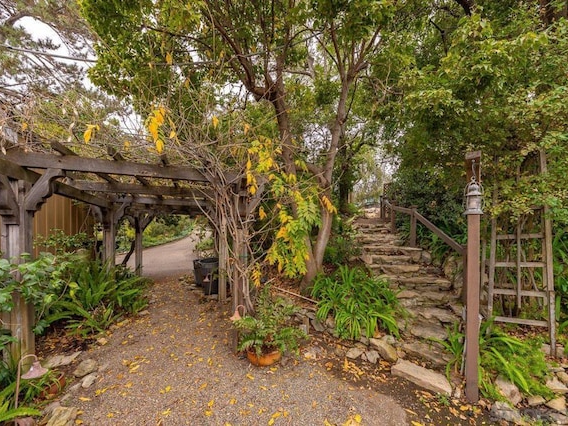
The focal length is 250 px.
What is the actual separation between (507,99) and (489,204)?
44.1 inches

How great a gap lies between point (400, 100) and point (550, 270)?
288cm

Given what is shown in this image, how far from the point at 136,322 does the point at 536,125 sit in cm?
554

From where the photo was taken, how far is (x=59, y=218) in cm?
528

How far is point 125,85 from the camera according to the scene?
351cm

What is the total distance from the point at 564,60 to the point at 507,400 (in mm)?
3342

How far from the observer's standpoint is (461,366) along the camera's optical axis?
8.47ft

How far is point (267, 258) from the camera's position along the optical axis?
11.1 ft

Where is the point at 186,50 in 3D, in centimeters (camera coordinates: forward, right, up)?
(367, -139, 233)

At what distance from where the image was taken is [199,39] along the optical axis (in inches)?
140

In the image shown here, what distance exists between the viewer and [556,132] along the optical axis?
7.97ft

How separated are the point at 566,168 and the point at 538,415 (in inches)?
91.5

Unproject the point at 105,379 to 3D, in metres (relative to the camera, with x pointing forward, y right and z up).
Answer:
(2.56, -1.76, -1.65)

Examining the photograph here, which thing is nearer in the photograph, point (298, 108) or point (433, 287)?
point (433, 287)

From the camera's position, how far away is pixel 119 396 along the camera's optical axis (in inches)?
91.4

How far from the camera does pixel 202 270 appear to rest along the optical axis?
5.65 m

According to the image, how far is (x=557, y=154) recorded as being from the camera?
8.57ft

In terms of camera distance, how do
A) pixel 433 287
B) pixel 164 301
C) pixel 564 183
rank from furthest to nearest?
1. pixel 164 301
2. pixel 433 287
3. pixel 564 183

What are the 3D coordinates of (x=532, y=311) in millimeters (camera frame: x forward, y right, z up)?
(2933, 2948, -1167)

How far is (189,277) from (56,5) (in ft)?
20.3

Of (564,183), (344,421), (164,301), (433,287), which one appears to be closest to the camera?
(344,421)

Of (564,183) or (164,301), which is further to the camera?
(164,301)

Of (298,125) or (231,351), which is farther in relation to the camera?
(298,125)
